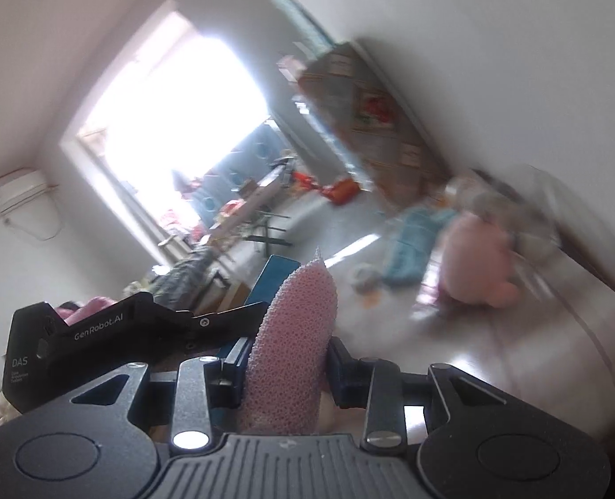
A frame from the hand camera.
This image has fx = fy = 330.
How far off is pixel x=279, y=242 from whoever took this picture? 243.0 cm
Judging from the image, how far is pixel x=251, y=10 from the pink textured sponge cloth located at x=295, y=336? 274.2 cm
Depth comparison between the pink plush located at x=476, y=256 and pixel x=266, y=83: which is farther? pixel x=266, y=83
